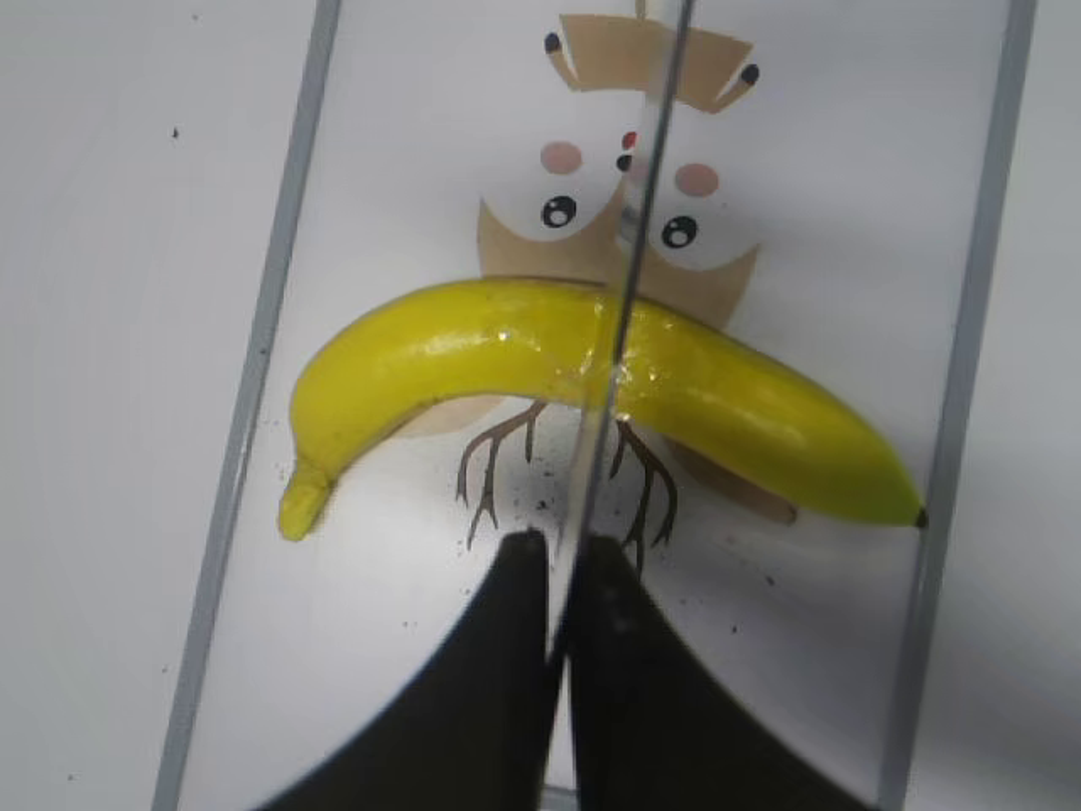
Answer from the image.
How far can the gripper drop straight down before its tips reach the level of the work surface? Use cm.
14.4

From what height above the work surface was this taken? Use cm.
26.5

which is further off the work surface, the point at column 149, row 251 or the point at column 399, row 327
point at column 399, row 327

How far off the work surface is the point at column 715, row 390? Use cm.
3.9

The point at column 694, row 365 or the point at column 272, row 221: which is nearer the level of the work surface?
point at column 272, row 221

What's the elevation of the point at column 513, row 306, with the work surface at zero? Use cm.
4.0

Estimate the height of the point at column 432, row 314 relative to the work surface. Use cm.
3.9

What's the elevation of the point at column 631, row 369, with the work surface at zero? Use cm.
3.9

